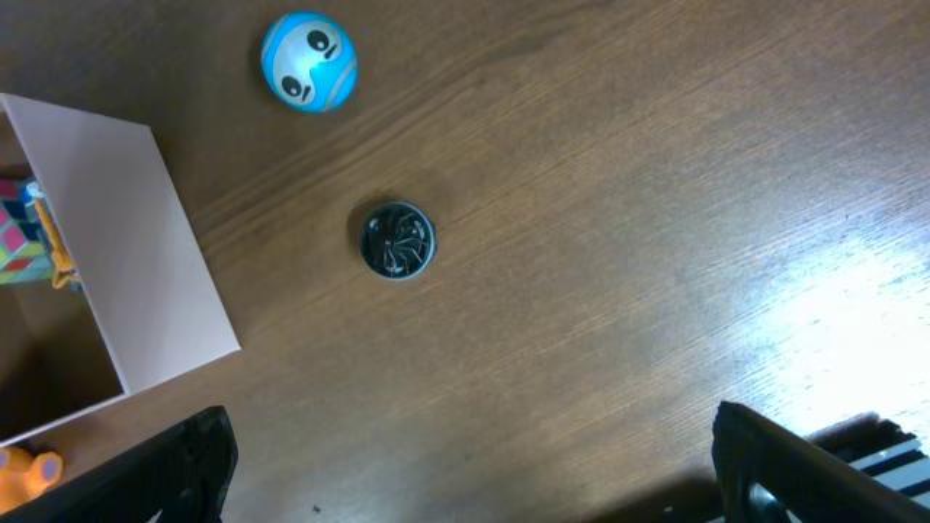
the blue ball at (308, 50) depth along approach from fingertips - 23.3 cm
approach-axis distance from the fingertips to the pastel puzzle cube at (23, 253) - 23.0 cm
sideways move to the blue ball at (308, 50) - left by 9.2 cm
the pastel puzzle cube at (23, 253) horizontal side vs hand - left
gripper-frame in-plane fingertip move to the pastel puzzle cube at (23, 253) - left by 31.2 cm; down by 6.3 cm
